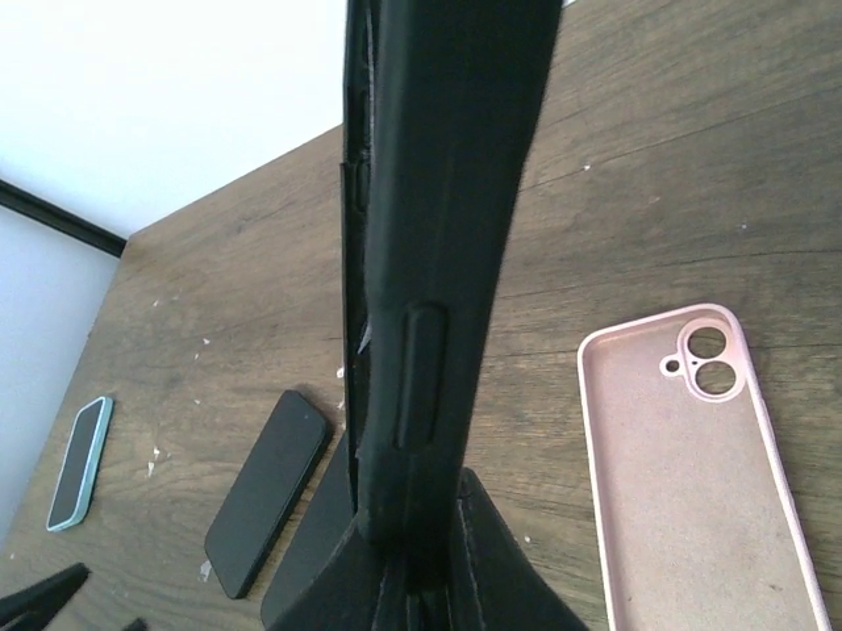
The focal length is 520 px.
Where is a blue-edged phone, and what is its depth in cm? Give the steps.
Pixel: (71, 500)
Edges: (63, 529), (98, 397)
Apparent size = √((98 - 63)² + (529 - 397)²) = 137 px
Real size ≈ 15.7 cm
Depth = focal length · real size / apparent size = 520 · 15.7 / 137 = 59.6 cm
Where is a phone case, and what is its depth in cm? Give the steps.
Pixel: (703, 546)
Edges: (594, 509), (781, 462)
Apparent size = √((781 - 594)² + (509 - 462)²) = 193 px
Real size ≈ 7.8 cm
Depth = focal length · real size / apparent size = 520 · 7.8 / 193 = 21.0 cm
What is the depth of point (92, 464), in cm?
59.7
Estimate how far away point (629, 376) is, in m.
0.257
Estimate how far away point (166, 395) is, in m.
0.564
